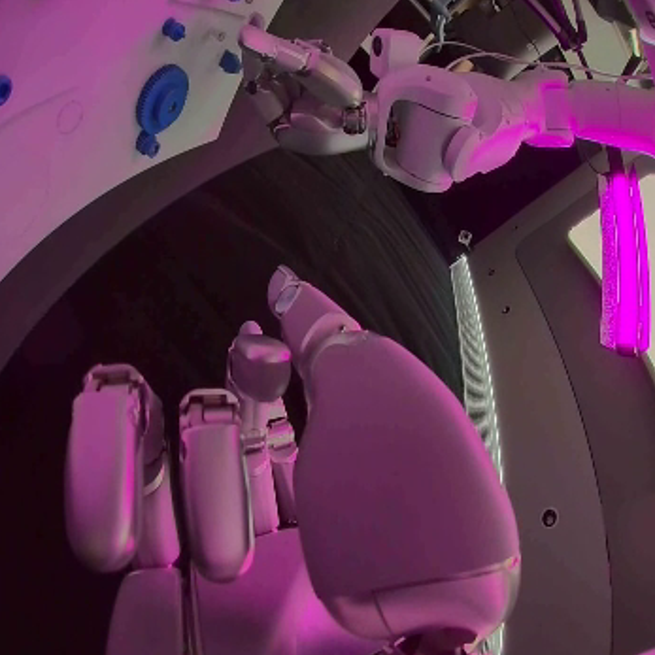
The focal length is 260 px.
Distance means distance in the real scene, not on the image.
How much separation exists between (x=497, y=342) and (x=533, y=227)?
135.2 centimetres

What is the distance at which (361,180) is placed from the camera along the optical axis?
1889mm

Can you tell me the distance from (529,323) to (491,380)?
49.3cm

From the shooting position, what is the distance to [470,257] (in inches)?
109.43

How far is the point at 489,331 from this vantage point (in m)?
1.890

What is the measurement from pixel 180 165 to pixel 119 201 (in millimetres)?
109

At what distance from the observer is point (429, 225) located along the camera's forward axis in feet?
9.231

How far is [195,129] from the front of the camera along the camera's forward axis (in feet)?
0.930

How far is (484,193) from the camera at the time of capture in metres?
2.616

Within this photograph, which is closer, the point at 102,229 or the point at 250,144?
the point at 102,229

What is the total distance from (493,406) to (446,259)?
1.836 m

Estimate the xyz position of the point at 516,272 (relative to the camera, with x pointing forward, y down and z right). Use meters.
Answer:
(2.027, -0.470, 1.759)

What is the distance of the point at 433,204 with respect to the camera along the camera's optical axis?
2739 millimetres

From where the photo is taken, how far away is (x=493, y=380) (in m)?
1.581

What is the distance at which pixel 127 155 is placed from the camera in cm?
19.9

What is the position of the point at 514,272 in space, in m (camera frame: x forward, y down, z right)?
(2.050, -0.472, 1.755)

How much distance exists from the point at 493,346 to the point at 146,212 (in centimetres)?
215.1

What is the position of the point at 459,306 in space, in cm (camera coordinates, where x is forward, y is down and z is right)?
(239.7, -19.9, 132.9)

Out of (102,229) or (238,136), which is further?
(238,136)

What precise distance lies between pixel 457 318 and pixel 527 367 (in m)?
0.945
